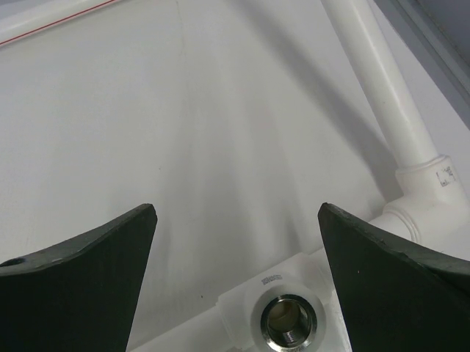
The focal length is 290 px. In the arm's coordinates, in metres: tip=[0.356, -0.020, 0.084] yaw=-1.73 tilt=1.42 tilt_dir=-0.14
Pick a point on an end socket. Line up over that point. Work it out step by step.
End socket: at (288, 320)
Where the gripper would land: (249, 249)
Gap right in the picture ≈ 0.022 m
Gap up in the picture ≈ -0.050 m
Picture right, in the arm's axes = (cos(yaw), sin(yaw)) = (cos(-1.73), sin(-1.73)) = (-0.159, -0.987)
Picture up, in the arm's axes = (-sin(yaw), cos(yaw)) = (0.987, -0.159)
Move = gap right × picture right + gap up × picture up = 0.022 × (-0.159, -0.987) + (-0.050) × (0.987, -0.159) = (-0.053, -0.014) m
Goal = tip + move = (0.356, -0.020) + (-0.053, -0.014) = (0.303, -0.034) m
Length of the move = √((-0.053)² + (-0.014)²) = 0.055 m
Lined up before the move (within 0.02 m)? 0.055 ≥ 0.02, so no
